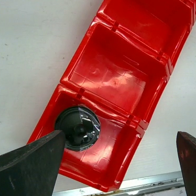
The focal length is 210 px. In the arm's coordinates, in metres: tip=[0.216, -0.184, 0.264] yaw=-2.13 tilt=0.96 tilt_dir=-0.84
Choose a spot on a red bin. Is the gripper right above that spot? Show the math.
Red bin: pixel (131, 63)
Where the gripper would land: (86, 127)
Offset right in the picture ≈ 0.105 m
Offset up in the picture ≈ 0.119 m
Picture right, in the arm's axes = (cos(yaw), sin(yaw)) = (cos(-2.13), sin(-2.13)) = (-0.531, -0.848)
Picture up, in the arm's axes = (-sin(yaw), cos(yaw)) = (0.848, -0.531)
Move = offset right × picture right + offset up × picture up = 0.105 × (-0.531, -0.848) + 0.119 × (0.848, -0.531) = (0.045, -0.152) m
Goal = tip + move = (0.216, -0.184) + (0.045, -0.152) = (0.261, -0.336) m
Length of the move = √(0.045² + (-0.152)²) = 0.159 m
Lined up (within 0.02 m)? 0.159 ≥ 0.02, so no
